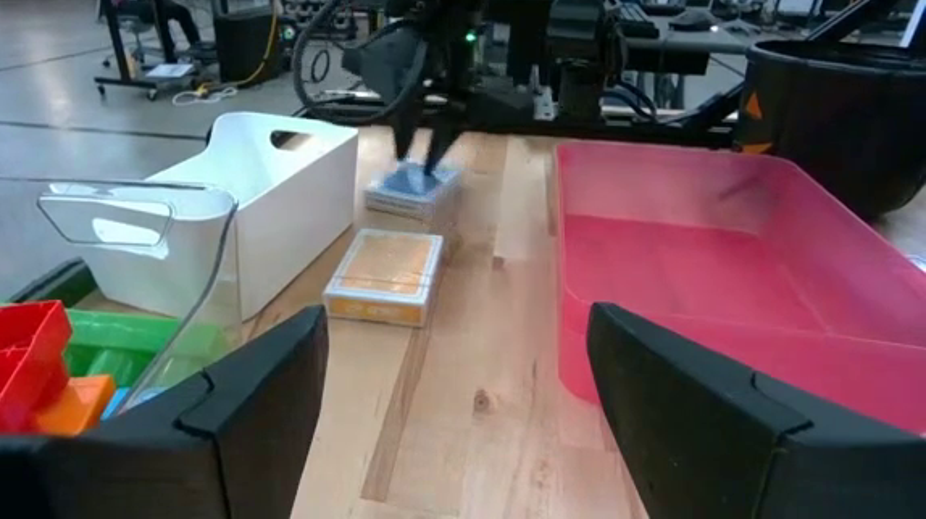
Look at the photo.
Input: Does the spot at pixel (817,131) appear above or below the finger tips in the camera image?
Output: The spot at pixel (817,131) appears above the finger tips in the camera image.
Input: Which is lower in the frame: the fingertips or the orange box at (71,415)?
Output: In the frame, the orange box at (71,415) appears lower than the fingertips.
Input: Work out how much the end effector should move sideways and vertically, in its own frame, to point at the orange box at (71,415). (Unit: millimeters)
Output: Move the gripper 159mm left and 95mm down.
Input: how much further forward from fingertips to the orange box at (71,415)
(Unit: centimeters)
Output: Roughly 8.6cm ahead of the tips.
